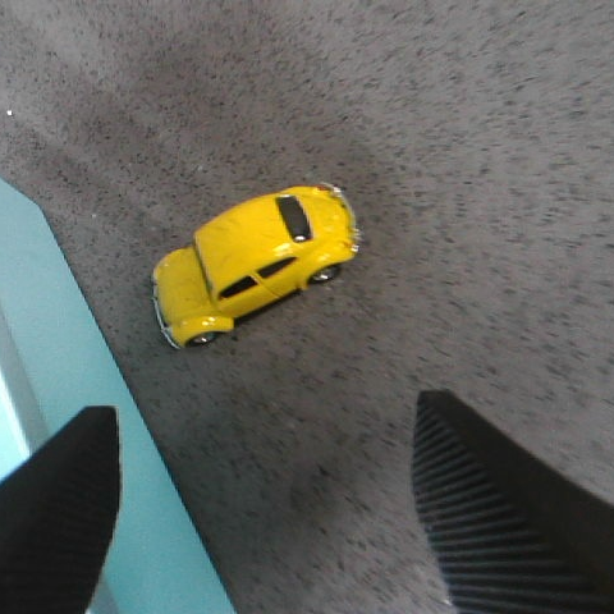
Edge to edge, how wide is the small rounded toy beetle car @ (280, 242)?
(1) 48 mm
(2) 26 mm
(1) 48 mm
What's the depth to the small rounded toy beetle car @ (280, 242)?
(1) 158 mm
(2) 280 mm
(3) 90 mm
(2) 280 mm
